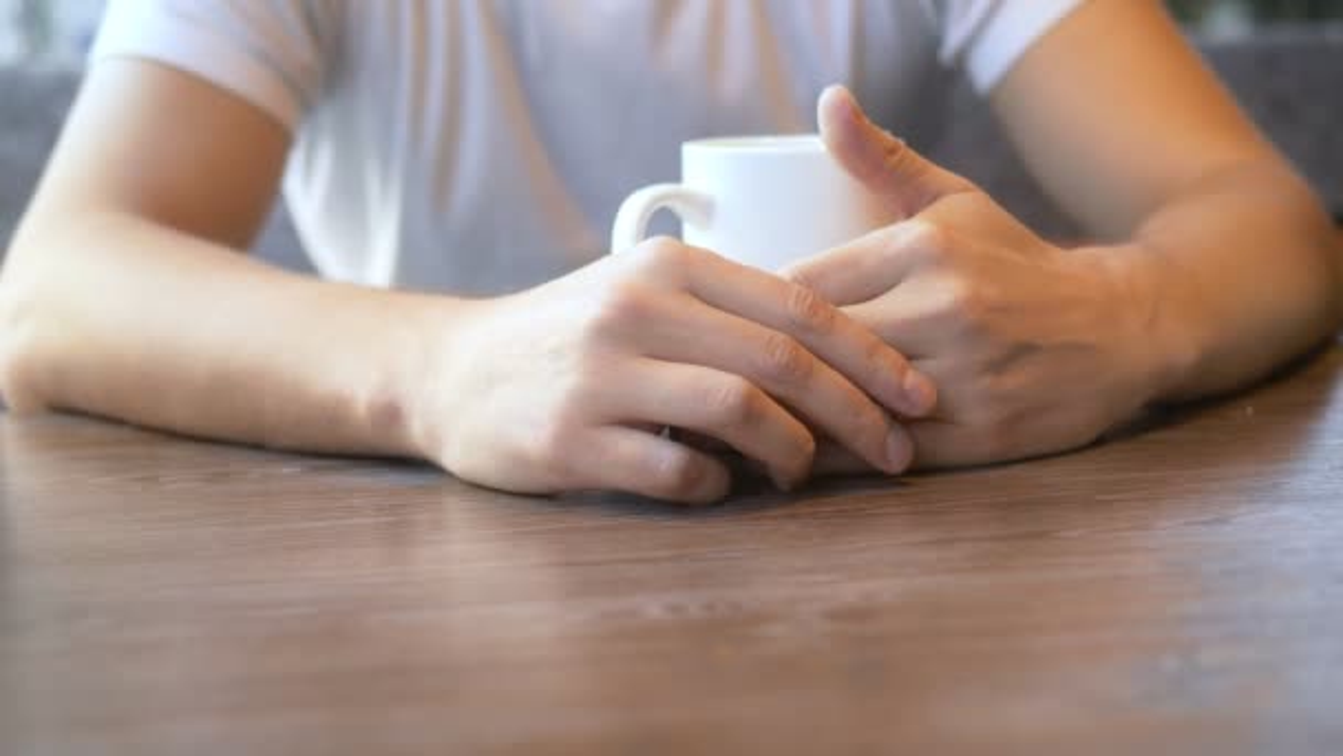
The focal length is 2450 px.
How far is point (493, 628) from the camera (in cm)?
79.3
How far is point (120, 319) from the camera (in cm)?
110.5
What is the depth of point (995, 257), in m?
0.989
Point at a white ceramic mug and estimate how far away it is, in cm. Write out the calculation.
Position in the image: (756, 202)
Endpoints: (621, 204), (878, 200)
Size in pixels = √((878 - 621)² + (204 - 200)²) = 257 px
Actual size ≈ 10.3 cm
Depth = focal length · actual size / size in pixels = 2450 · 10.3 / 257 = 98.2 cm
